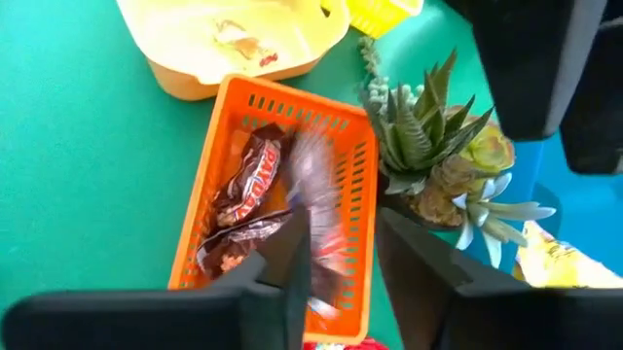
<question>Would the gripper still be short of the orange basket at (282,97) after advancing 5.3 cm in the direction it points? Reply YES or NO.</question>
<answer>YES</answer>
<question>Need the left-right offset of the small succulent at (427,136) wrt the fingertips. Answer in cm.</question>
<answer>right by 5.9</answer>
<question>Should the hand be moved left or right to match up with the orange basket at (282,97)?</question>
<answer>left</answer>
<question>How much more must the gripper move forward for its fingers to be level with the small succulent at (427,136) (cm)? Just the number.</question>
<answer>8.8</answer>
